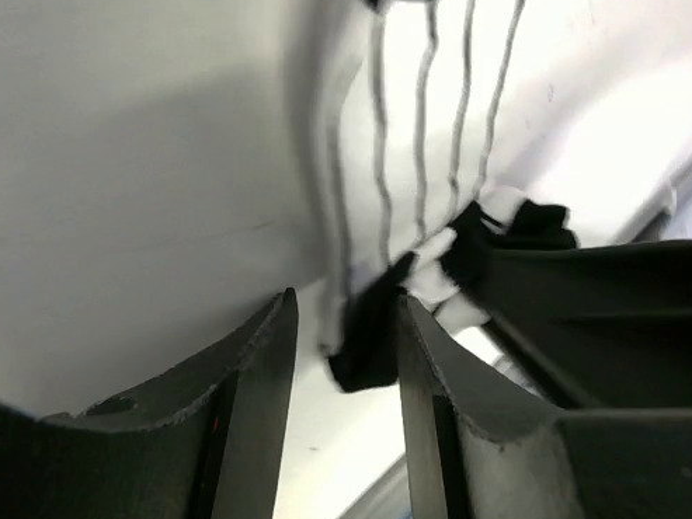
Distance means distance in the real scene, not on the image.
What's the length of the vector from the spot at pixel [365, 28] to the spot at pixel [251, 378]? 8.1 cm.
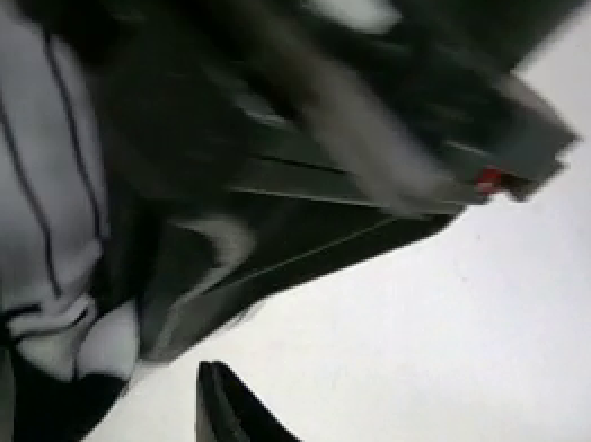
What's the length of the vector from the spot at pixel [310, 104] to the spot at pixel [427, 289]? 24.1 cm.
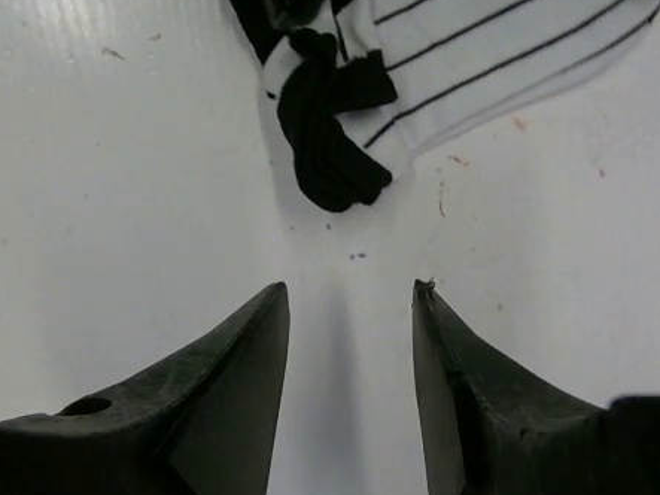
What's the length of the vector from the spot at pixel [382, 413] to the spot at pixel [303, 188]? 10.8 cm.
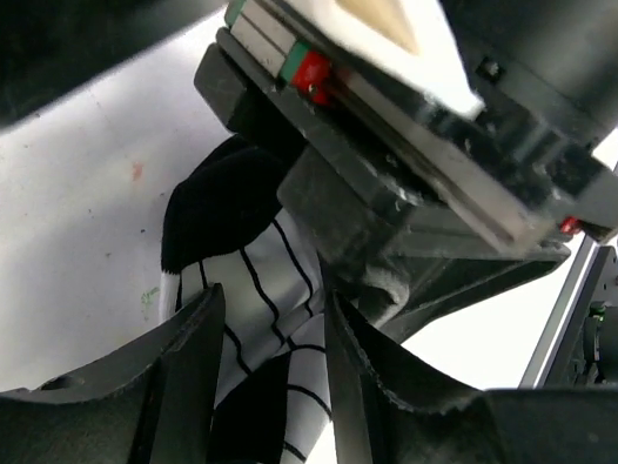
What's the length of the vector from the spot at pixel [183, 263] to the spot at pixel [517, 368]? 26.1 cm.
